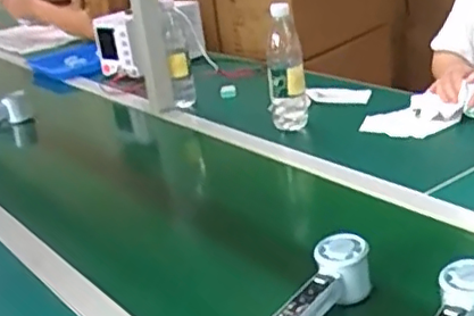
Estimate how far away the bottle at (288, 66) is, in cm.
124.6
